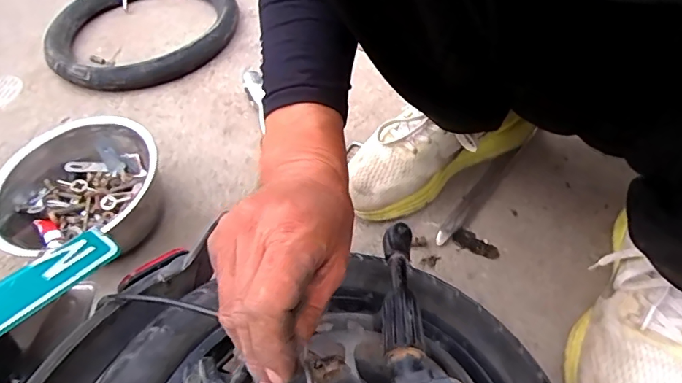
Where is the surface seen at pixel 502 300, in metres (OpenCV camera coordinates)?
(0.165, 0.111, 0.457)

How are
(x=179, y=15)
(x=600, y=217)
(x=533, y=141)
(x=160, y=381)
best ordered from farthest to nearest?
(x=179, y=15)
(x=533, y=141)
(x=600, y=217)
(x=160, y=381)

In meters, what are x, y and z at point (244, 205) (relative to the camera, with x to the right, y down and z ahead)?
(-0.049, 0.007, 0.237)

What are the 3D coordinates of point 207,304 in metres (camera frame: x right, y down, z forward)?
(-0.099, 0.085, 0.349)

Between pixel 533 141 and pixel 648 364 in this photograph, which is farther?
pixel 533 141

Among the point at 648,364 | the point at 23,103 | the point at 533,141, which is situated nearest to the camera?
the point at 648,364

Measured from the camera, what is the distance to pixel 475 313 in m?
0.380

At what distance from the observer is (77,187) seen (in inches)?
22.27

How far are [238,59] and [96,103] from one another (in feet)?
0.730

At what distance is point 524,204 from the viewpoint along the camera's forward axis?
0.529 m

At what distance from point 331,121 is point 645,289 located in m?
0.295

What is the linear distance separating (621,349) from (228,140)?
52.0 centimetres

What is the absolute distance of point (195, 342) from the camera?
33.2cm

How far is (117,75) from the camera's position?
715 millimetres

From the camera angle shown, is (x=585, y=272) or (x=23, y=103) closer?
(x=585, y=272)

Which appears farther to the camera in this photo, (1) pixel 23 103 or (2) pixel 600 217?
(1) pixel 23 103

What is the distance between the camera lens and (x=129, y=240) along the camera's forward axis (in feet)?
1.661

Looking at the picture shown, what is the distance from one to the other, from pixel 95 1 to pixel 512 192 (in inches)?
31.90

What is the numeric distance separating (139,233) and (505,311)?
39.9 centimetres

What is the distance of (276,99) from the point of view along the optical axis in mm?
316

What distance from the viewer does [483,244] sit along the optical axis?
19.82 inches

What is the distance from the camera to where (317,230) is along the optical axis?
23.0cm

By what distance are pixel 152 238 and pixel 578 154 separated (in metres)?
0.525
